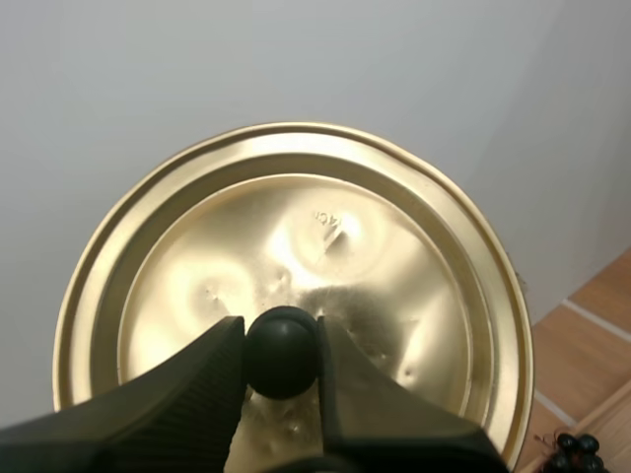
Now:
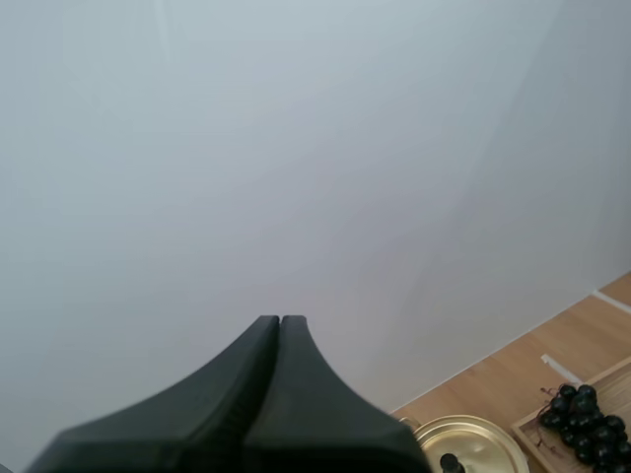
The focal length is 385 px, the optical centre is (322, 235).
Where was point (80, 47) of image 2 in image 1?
out of view
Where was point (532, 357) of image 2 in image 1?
hidden
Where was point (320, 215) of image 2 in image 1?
hidden
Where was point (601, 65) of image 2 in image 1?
[596, 102]
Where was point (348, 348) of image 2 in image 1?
hidden
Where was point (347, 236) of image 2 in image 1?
hidden
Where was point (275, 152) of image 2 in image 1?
hidden
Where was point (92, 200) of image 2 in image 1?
out of view
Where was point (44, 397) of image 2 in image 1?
out of view
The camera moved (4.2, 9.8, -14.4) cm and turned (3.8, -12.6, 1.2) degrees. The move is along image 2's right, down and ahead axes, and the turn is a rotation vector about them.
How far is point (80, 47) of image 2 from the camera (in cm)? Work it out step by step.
Match in image 1: out of view, so can't triangulate
Depth by eye ≈ 37.6 cm
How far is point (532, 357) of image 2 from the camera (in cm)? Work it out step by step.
Match in image 1: hidden, so can't triangulate
Depth by eye ≈ 61.9 cm
